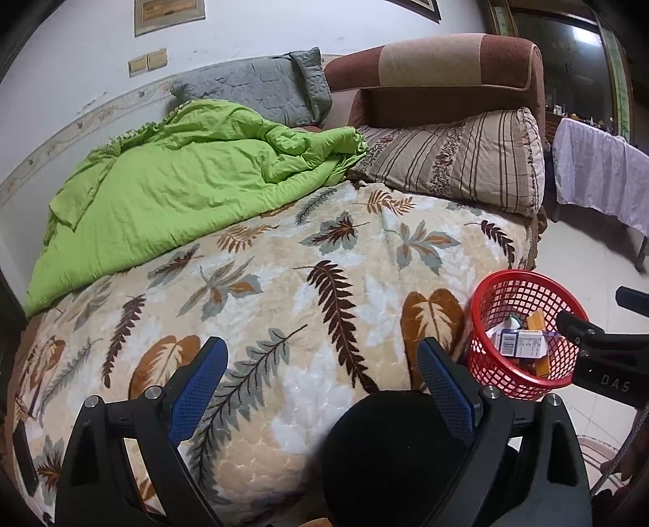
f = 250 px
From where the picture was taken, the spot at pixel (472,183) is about 49.4cm away.
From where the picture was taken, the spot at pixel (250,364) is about 26.4cm away.
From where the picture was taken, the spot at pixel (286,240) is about 50.6cm away.
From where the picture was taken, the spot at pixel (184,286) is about 41.9cm away.
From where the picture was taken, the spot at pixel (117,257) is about 49.3cm away.
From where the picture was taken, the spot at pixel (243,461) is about 18.0cm away.
